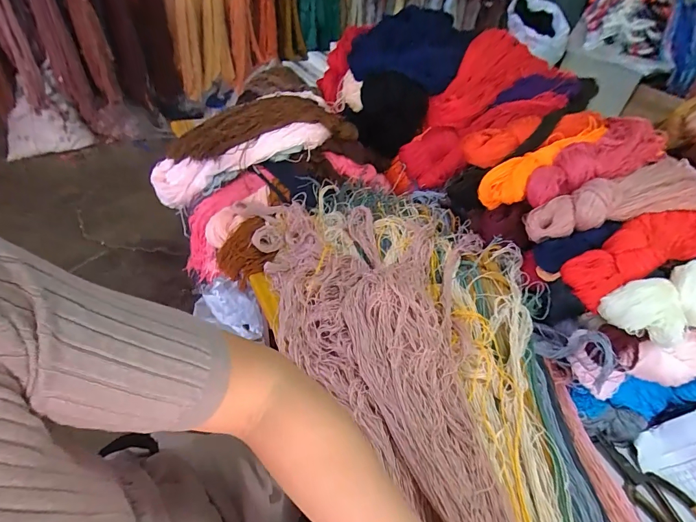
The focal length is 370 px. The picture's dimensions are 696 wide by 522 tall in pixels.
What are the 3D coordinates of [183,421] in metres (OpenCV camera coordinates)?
(-0.115, 0.112, 0.257)

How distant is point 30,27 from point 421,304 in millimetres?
2551

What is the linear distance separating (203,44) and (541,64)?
6.080 feet

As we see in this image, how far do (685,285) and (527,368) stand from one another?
8.56 inches

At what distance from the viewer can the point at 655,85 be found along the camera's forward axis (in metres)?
1.96

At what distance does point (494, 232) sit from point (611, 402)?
11.28 inches

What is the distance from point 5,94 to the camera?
1.88 meters

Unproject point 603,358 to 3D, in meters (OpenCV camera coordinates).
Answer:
(0.320, 0.122, 0.461)

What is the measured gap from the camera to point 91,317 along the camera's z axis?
214mm

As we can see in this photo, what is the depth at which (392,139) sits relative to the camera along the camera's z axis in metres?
0.83

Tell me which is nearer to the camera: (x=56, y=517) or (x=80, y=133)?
(x=56, y=517)

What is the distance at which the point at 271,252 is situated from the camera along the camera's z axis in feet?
2.25

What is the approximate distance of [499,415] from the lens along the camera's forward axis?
470mm

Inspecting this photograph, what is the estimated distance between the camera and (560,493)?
0.41 meters

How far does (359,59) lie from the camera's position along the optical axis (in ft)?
2.81

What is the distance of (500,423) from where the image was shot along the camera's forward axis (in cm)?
46.2

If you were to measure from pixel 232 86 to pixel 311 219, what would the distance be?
1.97 metres

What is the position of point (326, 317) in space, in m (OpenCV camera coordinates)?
(-0.032, 0.086, 0.558)

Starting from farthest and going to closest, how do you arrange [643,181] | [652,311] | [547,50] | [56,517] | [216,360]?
[547,50] > [643,181] > [652,311] > [216,360] > [56,517]

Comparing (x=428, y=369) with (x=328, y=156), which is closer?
(x=428, y=369)

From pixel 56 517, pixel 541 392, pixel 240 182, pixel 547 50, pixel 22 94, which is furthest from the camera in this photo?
pixel 547 50

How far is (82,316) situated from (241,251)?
47.1 cm

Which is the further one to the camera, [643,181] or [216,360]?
[643,181]
